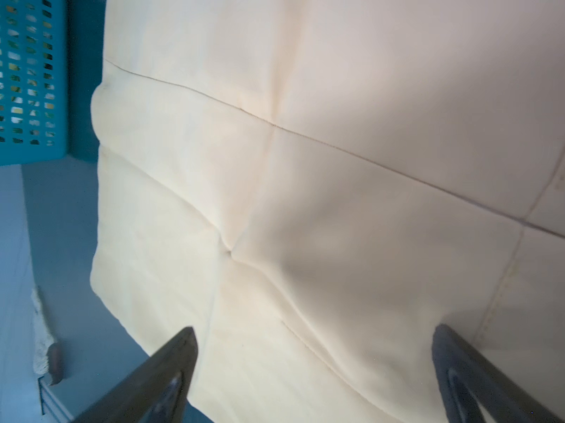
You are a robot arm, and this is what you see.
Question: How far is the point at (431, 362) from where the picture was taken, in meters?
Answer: 0.096m

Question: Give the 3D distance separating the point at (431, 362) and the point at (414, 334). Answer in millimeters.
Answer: 12mm

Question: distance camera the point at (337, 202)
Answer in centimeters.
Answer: 11.5cm

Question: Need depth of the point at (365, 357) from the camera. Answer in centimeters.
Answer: 11.4cm

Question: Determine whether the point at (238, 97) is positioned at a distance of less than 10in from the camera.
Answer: Yes

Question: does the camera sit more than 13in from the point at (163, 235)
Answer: No

